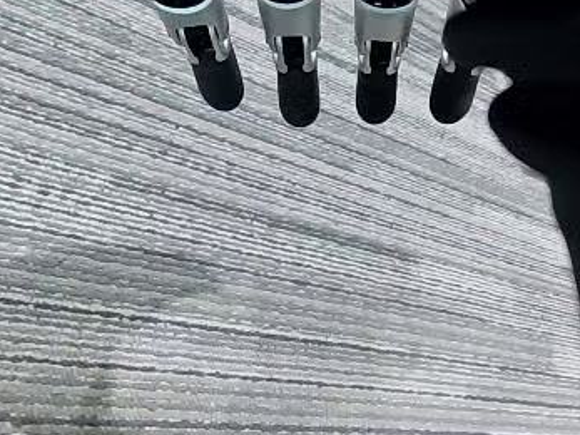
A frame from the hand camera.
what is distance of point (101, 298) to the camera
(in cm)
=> Its depth is about 31.8 cm.
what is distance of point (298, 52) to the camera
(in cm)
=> Its depth is about 17.0 cm.
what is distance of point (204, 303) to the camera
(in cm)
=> Its depth is about 35.0 cm.
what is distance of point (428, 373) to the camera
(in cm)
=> Its depth is about 42.2 cm.
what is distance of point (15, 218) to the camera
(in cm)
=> Its depth is about 31.3 cm.
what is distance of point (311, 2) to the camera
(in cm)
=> Its depth is about 15.1 cm.
